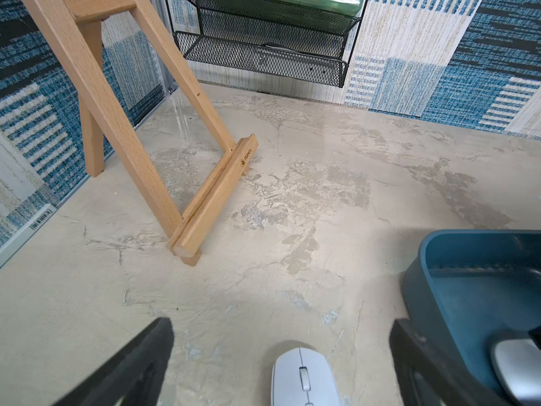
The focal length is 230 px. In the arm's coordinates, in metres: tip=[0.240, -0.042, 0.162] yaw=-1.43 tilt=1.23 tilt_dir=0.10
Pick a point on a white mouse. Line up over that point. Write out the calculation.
White mouse: at (305, 389)
Spot straight below the gripper: (265, 382)
Error right in the image ≈ 0.031 m
Error up in the image ≈ -0.007 m
Image right, in the arm's axes = (cos(yaw), sin(yaw)) = (cos(-1.43), sin(-1.43)) = (0.140, -0.990)
Image up, in the arm's axes = (-sin(yaw), cos(yaw)) = (0.990, 0.140)
Move = error right × image right + error up × image up = 0.031 × (0.140, -0.990) + (-0.007) × (0.990, 0.140) = (-0.003, -0.032) m
Target = tip + move = (0.240, -0.042) + (-0.003, -0.032) = (0.237, -0.074) m
Distance to move = √((-0.003)² + (-0.032)²) = 0.032 m
Already lined up (within 0.02 m)? 0.032 ≥ 0.02, so no
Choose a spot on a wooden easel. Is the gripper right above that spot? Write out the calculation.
Wooden easel: at (68, 20)
Spot straight below the gripper: (265, 382)
Error right in the image ≈ -0.157 m
Error up in the image ≈ 0.165 m
Image right, in the arm's axes = (cos(yaw), sin(yaw)) = (cos(-1.43), sin(-1.43)) = (0.140, -0.990)
Image up, in the arm's axes = (-sin(yaw), cos(yaw)) = (0.990, 0.140)
Move = error right × image right + error up × image up = -0.157 × (0.140, -0.990) + 0.165 × (0.990, 0.140) = (0.141, 0.179) m
Target = tip + move = (0.240, -0.042) + (0.141, 0.179) = (0.381, 0.137) m
Distance to move = √(0.141² + 0.179²) = 0.228 m
Lined up (within 0.02 m)? 0.228 ≥ 0.02, so no
